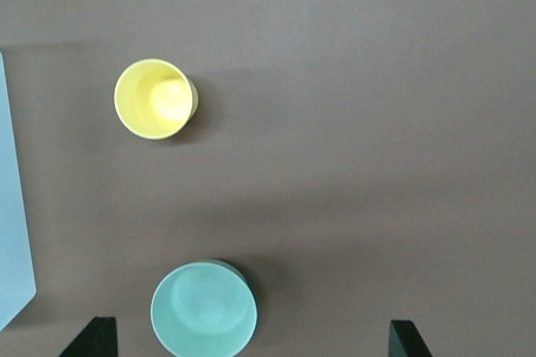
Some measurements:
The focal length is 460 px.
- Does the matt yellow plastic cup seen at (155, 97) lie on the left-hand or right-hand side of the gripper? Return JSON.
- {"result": "left"}
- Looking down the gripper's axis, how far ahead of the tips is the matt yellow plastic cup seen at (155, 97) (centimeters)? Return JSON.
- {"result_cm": 35.9}
